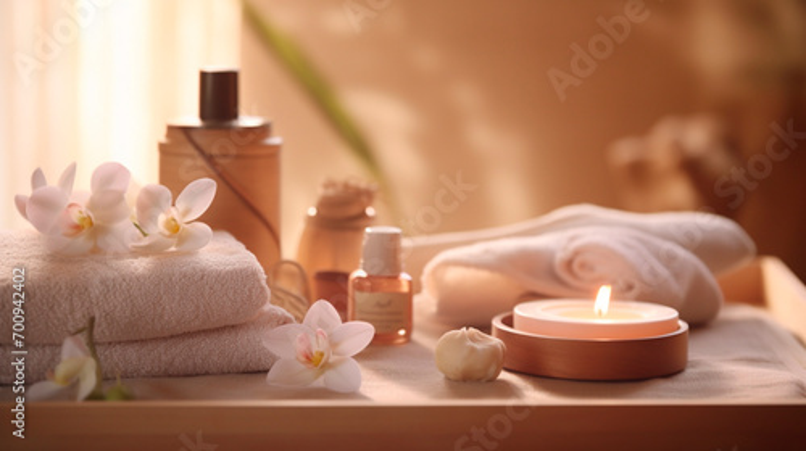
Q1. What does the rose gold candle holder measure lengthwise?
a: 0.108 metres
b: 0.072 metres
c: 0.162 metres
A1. a

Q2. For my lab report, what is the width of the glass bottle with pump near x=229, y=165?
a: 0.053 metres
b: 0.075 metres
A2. b

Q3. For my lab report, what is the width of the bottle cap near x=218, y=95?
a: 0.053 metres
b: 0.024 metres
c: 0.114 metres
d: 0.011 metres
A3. b

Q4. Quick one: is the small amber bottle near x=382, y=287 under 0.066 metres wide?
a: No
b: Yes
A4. b

